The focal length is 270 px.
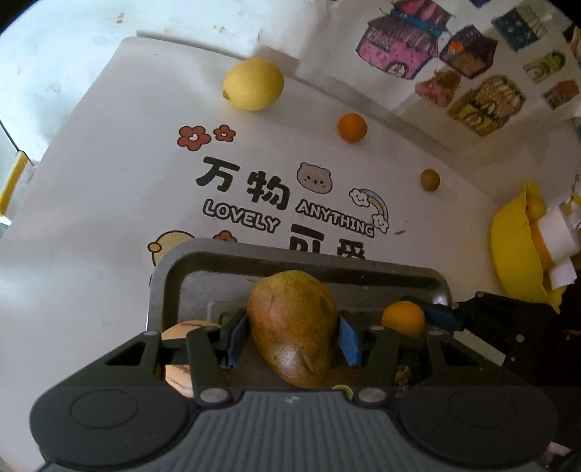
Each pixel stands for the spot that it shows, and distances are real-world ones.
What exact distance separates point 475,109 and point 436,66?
0.08 m

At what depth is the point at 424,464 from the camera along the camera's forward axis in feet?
0.12

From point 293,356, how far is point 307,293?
1.26 inches

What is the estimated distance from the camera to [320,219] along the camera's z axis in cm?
25.0

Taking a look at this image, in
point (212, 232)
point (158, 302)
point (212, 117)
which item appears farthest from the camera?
point (212, 117)

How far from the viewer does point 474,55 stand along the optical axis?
0.18m

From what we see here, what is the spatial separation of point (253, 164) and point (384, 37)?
199 mm

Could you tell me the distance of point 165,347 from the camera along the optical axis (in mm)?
88

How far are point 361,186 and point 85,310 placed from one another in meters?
0.29

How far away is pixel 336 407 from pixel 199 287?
0.520 feet

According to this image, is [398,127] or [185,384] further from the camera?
[398,127]

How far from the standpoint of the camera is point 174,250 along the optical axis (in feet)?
0.59

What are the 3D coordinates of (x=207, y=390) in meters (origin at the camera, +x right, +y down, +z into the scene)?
(-0.022, 0.036, 0.061)

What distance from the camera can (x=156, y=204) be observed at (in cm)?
19.6

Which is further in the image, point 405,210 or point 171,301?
point 405,210

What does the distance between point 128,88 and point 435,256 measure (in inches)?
15.90

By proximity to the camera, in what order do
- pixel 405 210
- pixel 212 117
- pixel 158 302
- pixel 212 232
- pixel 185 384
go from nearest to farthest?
1. pixel 185 384
2. pixel 158 302
3. pixel 212 232
4. pixel 212 117
5. pixel 405 210

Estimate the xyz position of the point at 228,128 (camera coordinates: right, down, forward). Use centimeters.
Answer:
(-6.3, -11.9, 23.8)

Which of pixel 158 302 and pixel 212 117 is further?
pixel 212 117

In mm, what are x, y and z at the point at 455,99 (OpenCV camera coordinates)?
(195, -182, 243)

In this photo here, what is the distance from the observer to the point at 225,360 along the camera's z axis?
3.86 inches

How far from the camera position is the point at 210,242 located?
0.630 feet

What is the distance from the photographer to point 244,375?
185mm
